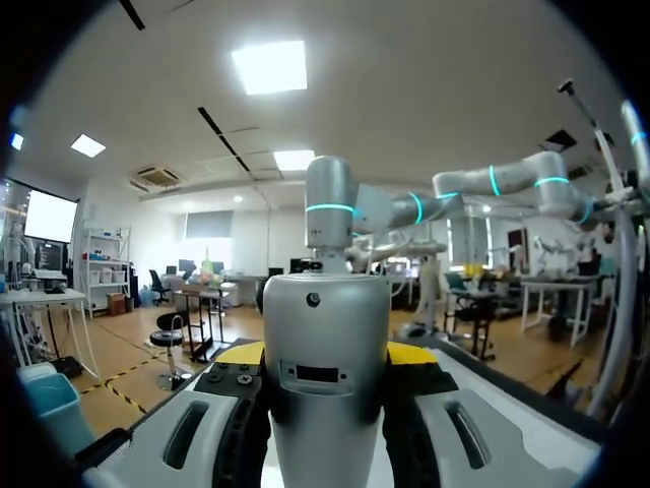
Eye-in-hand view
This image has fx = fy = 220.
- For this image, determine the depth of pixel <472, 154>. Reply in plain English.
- The z-distance from the camera to pixel <472, 154> is 2.49 m.
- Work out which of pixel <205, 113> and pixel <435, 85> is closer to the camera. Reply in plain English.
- Of the two, pixel <205, 113> and pixel <435, 85>, the one nearest the camera is pixel <435, 85>.
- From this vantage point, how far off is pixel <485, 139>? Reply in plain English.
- From the lens, pixel <485, 139> is about 2.05 m away.
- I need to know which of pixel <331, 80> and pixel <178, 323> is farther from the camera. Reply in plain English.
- Seen from the camera, of pixel <331, 80> and pixel <178, 323> the further one is pixel <331, 80>.
